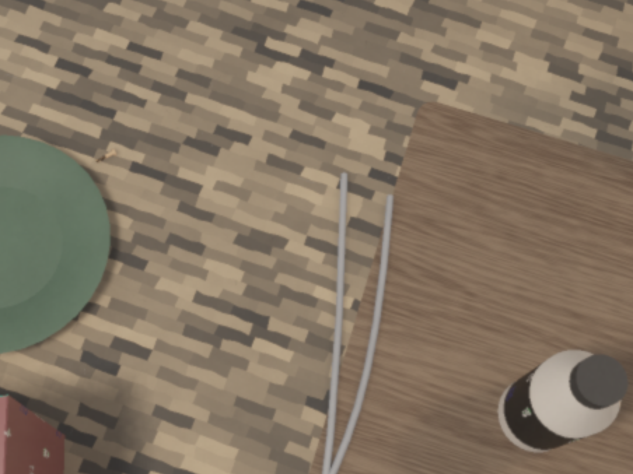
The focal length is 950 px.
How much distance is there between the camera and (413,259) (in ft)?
2.313

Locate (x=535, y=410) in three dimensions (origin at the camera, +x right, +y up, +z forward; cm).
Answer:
(13.5, -10.7, 59.1)

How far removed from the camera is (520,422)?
62.7cm

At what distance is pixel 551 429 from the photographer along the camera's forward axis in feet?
1.936

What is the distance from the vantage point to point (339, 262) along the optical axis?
69.5 centimetres

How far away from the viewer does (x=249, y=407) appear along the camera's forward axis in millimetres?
661

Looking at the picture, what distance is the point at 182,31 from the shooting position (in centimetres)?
75.4

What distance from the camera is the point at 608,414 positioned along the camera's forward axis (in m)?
0.570

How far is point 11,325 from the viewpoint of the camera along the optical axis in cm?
65.7

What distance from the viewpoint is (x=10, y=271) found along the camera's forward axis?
0.676 metres
